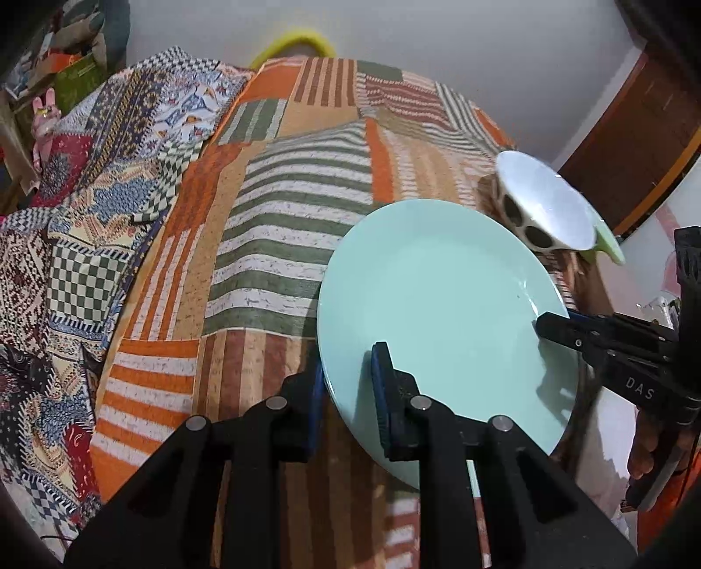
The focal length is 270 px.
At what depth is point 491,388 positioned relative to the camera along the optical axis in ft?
0.465

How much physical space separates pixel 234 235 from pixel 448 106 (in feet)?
1.860

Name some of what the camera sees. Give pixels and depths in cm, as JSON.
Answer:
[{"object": "mint plate", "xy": [438, 297], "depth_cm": 16.3}]

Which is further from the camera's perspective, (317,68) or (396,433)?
(317,68)

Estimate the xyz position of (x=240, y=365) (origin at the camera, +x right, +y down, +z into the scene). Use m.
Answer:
(-0.059, 0.044, 0.131)

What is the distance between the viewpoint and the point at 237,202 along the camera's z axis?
0.680ft

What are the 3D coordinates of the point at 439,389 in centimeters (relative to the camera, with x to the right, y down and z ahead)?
(4.8, 5.9, 13.5)

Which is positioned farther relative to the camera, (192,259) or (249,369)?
(192,259)

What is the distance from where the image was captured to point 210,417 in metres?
0.121

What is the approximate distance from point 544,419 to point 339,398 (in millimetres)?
137

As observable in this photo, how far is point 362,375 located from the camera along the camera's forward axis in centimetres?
12.1

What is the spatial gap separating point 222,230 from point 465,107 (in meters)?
0.628

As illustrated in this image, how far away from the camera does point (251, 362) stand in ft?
0.435

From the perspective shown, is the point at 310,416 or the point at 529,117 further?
the point at 529,117

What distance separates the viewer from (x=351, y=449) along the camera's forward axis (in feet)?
0.413

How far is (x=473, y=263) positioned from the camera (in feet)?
0.589

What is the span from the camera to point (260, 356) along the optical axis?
0.136 meters

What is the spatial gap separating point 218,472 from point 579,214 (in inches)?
15.31
